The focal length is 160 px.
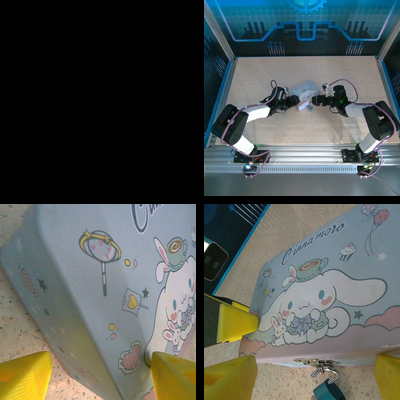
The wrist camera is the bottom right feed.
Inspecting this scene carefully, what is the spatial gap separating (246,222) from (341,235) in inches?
25.82

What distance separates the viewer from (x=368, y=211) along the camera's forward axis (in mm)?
124

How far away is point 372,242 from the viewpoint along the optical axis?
109mm

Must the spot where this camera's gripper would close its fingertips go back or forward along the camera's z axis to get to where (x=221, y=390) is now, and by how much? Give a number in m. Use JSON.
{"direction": "back", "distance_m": 0.029}

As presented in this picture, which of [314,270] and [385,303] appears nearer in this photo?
[385,303]

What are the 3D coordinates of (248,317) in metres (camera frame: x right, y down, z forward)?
(-0.052, 0.015, 0.158)

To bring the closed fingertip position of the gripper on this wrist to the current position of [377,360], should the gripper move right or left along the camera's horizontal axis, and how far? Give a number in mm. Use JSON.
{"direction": "right", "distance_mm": 35}

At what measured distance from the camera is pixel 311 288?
5.22 inches

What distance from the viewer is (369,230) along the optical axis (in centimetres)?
11.5

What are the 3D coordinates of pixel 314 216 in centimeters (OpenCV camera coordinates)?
(2.8, -18.5, 34.5)

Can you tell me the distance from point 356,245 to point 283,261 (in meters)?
0.091

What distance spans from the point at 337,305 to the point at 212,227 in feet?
2.227

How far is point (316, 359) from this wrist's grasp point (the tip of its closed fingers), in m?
0.017

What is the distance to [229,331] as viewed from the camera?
0.145 metres

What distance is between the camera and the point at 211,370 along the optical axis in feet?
0.251

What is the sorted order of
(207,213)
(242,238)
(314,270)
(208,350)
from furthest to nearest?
(242,238)
(207,213)
(208,350)
(314,270)

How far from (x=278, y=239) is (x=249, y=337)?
1.065ft

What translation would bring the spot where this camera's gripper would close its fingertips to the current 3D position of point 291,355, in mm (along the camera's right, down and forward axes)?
(-15, 4, 26)

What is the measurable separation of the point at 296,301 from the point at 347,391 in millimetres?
101

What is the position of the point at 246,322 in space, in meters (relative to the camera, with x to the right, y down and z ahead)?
(-0.053, 0.020, 0.156)

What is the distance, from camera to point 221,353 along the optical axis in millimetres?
366

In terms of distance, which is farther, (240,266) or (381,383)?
(240,266)

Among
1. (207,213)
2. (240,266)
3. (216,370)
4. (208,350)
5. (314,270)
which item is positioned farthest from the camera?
(207,213)

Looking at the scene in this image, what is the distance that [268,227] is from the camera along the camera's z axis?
20.52 inches

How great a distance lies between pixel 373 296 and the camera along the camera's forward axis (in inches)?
3.62

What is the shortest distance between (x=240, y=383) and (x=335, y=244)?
0.120m
